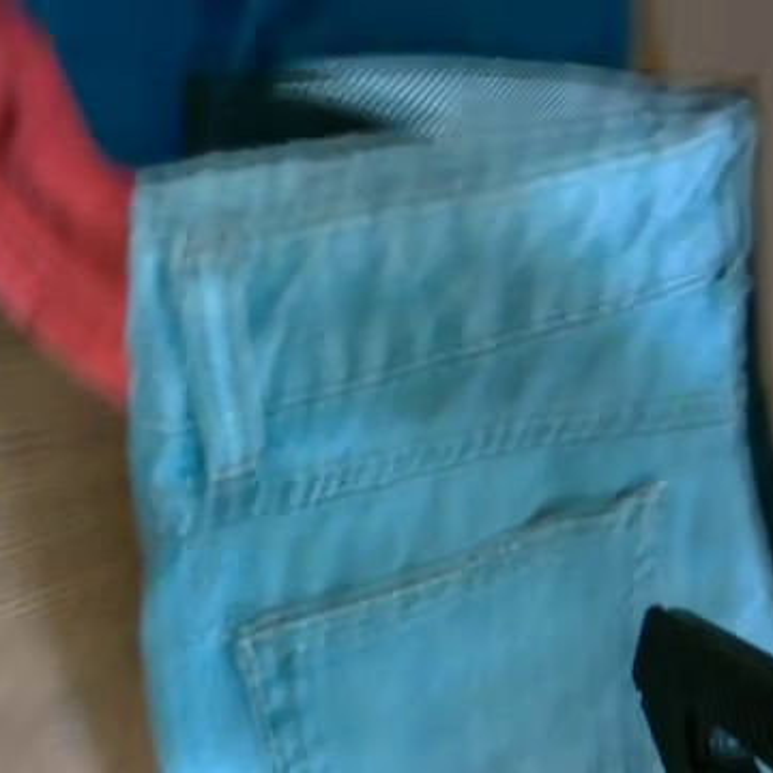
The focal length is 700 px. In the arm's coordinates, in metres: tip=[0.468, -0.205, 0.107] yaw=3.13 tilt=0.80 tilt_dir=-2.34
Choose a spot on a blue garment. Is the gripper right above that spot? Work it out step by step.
Blue garment: at (469, 503)
Where the gripper would land: (81, 558)
Error right in the picture ≈ 0.091 m
Error up in the picture ≈ 0.015 m
Picture right, in the arm's axes = (cos(yaw), sin(yaw)) = (cos(3.13), sin(3.13)) = (-1.000, 0.012)
Picture up, in the arm's axes = (-sin(yaw), cos(yaw)) = (-0.012, -1.000)
Move = error right · picture right + error up · picture up = 0.091 · (-1.000, 0.012) + 0.015 · (-0.012, -1.000) = (-0.091, -0.014) m
New position = tip + move = (0.468, -0.205) + (-0.091, -0.014) = (0.377, -0.219) m
Length of the move = √((-0.091)² + (-0.014)²) = 0.092 m
Lined up (within 0.02 m)? 0.092 ≥ 0.02, so no
